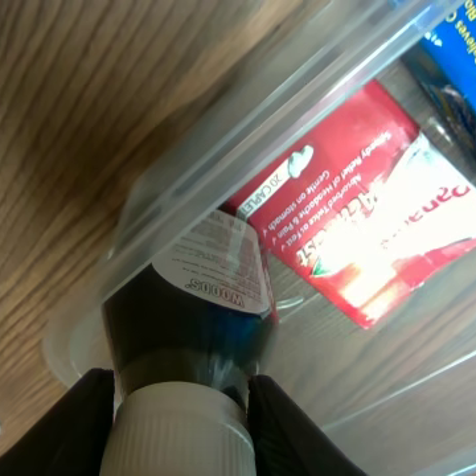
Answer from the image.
Operator: Let me check the distance from the red Panadol box at (362, 206) to the white cap at (180, 435). (in centimetres) Leave out the unit.
Robot: 12.3
Operator: Can I get the width of the red Panadol box at (362, 206)? (in centimetres) Leave out the unit.
Robot: 6.7
Operator: Compare the white cap at (180, 435) with the red Panadol box at (362, 206): which one is closer to the camera?
Robot: white cap
